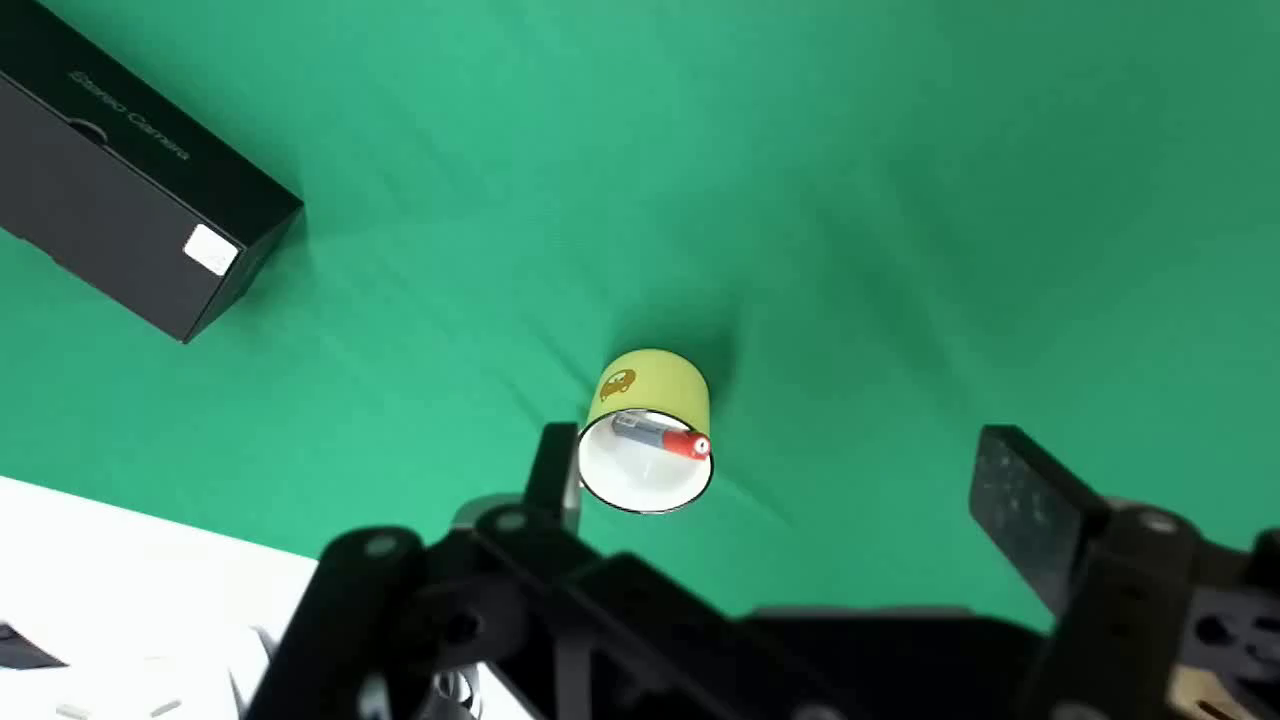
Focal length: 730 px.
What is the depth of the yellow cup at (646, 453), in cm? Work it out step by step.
Real size ≈ 11.9 cm
Edge pixels: (646, 349), (646, 513)
Apparent size = 513 - 349 = 164 px
Depth = focal length * real size / apparent size = 730 * 11.9 / 164 = 53.0 cm
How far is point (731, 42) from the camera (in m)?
0.424
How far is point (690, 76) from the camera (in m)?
0.437
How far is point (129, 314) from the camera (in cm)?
58.0
